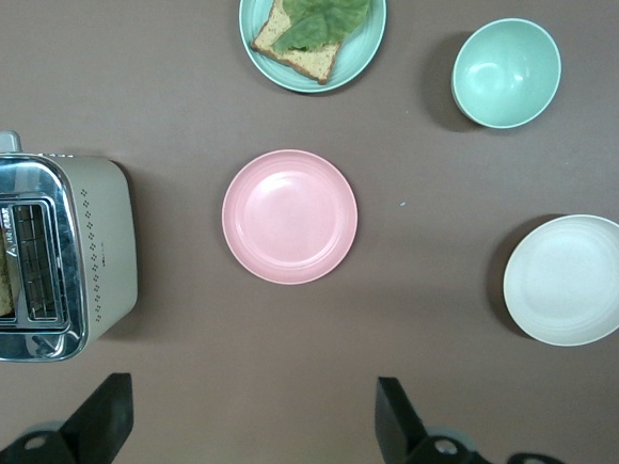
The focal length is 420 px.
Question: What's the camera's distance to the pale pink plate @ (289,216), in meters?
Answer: The pale pink plate @ (289,216) sits about 0.626 meters away.

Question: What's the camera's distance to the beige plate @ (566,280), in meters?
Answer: The beige plate @ (566,280) sits about 0.603 meters away.

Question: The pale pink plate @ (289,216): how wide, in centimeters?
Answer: Roughly 20.3 centimeters.

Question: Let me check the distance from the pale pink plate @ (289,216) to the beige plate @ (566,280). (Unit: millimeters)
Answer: ~418 millimeters

